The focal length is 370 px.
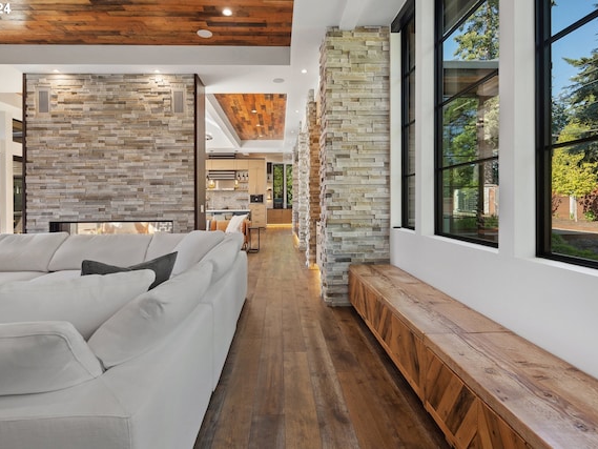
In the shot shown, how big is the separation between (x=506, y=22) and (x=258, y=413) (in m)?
2.43

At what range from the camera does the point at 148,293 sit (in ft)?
4.13

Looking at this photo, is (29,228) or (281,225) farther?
(281,225)

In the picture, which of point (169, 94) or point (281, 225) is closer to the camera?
point (169, 94)

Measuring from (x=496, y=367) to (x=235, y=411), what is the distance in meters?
1.27

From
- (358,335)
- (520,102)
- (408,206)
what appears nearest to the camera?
(520,102)

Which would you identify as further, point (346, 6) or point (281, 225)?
point (281, 225)

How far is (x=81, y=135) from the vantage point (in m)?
5.41

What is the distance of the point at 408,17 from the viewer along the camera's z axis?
3577 millimetres

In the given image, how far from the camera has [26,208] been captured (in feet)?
17.8

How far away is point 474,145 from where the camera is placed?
2.53m

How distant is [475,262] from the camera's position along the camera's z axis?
2.23 metres

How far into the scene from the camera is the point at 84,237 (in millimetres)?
3837

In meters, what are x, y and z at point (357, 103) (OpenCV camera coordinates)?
(0.62, -1.27, 3.90)

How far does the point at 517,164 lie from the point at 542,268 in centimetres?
55

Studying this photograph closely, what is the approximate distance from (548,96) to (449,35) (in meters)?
1.32

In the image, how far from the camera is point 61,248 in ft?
12.2

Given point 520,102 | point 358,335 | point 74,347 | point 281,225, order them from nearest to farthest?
point 74,347 → point 520,102 → point 358,335 → point 281,225

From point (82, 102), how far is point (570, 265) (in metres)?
6.08

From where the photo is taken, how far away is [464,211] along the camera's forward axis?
2.70 m

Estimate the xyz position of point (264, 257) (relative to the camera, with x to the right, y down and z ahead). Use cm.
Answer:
(-69, 65, 732)

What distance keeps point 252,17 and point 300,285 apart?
3.30 meters

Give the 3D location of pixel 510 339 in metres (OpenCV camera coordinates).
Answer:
(1.01, 0.55, 1.77)
